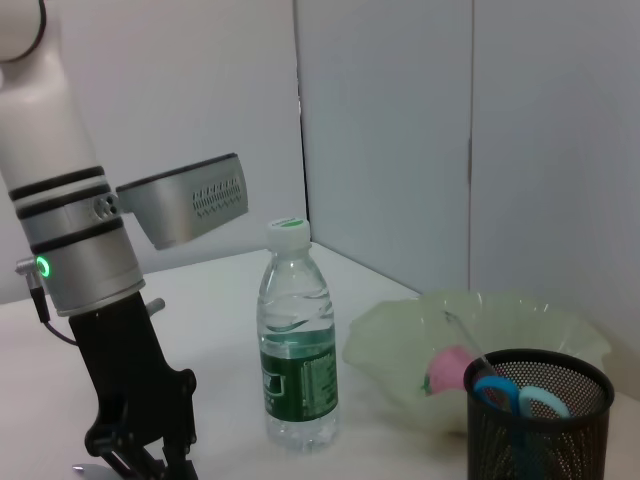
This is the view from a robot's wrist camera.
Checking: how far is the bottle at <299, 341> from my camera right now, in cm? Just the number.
44.3
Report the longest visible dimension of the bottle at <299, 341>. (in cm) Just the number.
17.9
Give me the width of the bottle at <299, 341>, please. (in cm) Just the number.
5.8
